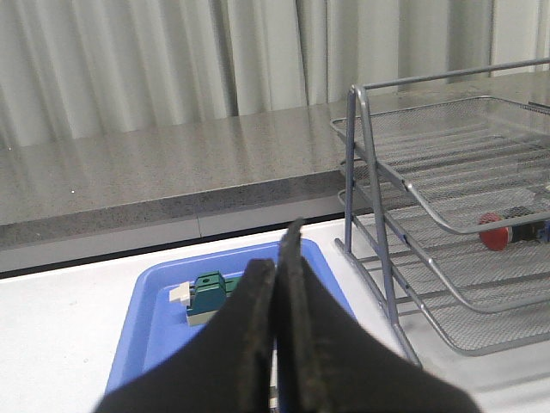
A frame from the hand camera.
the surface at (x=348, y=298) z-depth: 548 mm
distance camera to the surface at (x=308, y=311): 85 mm
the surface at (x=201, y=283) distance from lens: 527 mm
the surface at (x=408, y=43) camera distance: 1221 mm
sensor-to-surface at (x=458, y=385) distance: 407 mm
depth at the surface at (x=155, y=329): 527 mm
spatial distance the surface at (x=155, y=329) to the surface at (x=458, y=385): 345 mm
